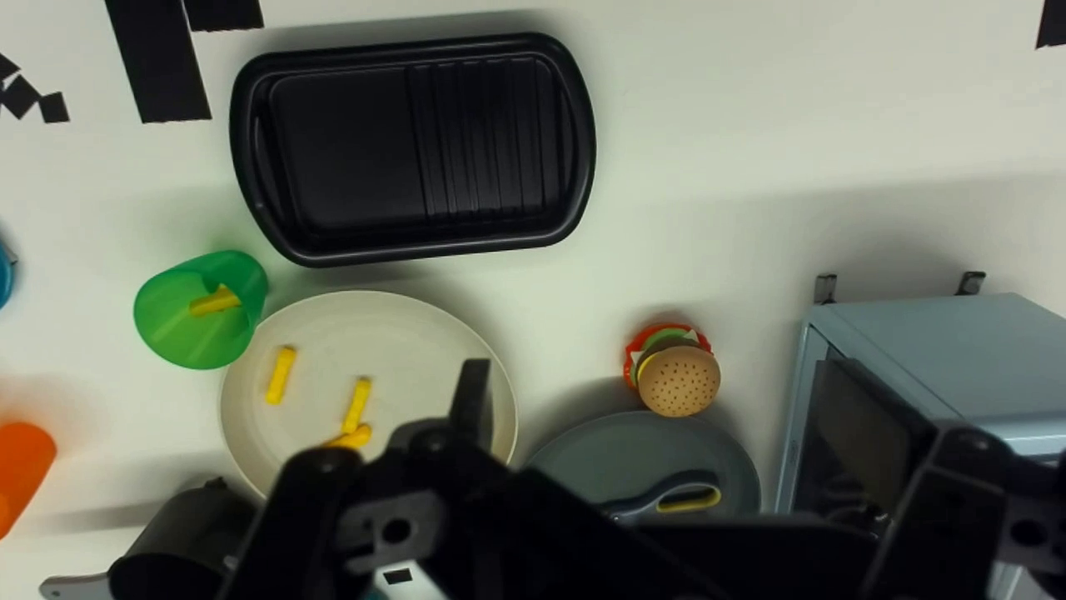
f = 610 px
Which one would leave more free room on a small plate if set down on it, the green cup or the black tray located at 412,144? the green cup
A list of the two items meant to run from right to left was accidentally written left to right. Which item heads that mistaken list, the toy burger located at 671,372 or the green cup? the green cup
To start with the leftmost of the two items in the image, which should the arm pick up, the toy burger or the green cup? the green cup
If a short strip of tape had to go all the way around its width, which is it more likely to reach around, the black tray located at 412,144 or the green cup? the green cup
